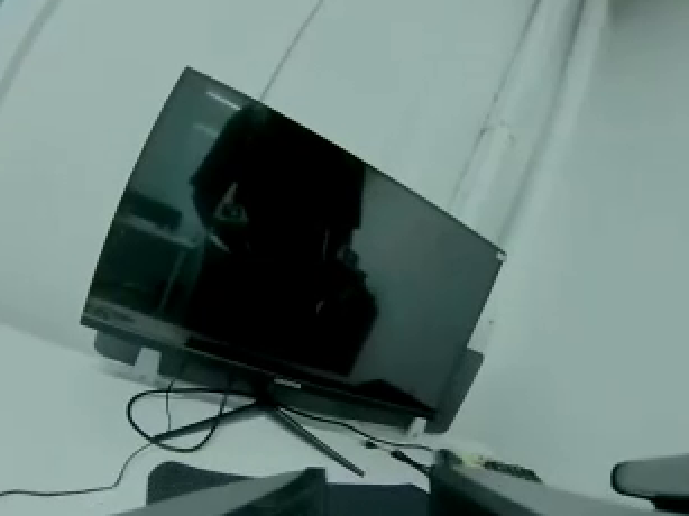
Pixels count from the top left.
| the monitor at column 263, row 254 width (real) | 15.1 in |
